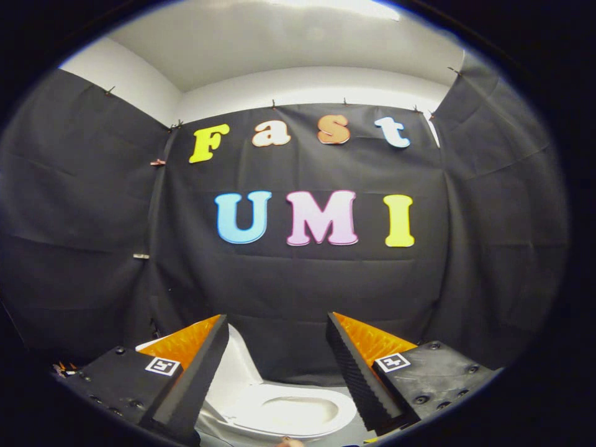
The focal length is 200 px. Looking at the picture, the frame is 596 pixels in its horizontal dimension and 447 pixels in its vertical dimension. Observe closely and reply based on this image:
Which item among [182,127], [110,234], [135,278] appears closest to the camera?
[110,234]

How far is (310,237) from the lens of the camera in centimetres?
98.5

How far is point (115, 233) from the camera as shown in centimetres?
83.0

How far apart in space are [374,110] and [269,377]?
2.067 metres

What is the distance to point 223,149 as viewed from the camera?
1.179m

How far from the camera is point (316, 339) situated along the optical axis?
0.894m

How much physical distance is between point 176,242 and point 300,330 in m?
0.949

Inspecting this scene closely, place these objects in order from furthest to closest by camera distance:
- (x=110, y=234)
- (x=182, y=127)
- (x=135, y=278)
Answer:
(x=182, y=127) → (x=135, y=278) → (x=110, y=234)

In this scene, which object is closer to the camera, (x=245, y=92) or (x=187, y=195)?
(x=187, y=195)

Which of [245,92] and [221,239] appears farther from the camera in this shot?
[245,92]

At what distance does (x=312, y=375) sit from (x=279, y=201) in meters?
1.166

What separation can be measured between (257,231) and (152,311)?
102.6 cm

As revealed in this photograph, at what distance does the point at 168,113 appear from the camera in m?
1.447

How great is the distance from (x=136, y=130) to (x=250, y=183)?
102.8 cm

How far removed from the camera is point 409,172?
0.986 meters

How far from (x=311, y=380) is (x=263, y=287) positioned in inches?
29.31

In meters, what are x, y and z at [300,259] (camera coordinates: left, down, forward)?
(-0.012, 0.201, 0.970)

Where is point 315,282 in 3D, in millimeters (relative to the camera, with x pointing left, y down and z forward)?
(-86, 326, 943)

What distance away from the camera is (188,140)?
124.8 cm

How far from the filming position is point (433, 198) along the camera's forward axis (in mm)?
936

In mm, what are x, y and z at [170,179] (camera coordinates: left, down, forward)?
(875, -363, 1186)

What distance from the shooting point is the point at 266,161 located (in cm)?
111.5

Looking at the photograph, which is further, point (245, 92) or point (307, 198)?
point (245, 92)
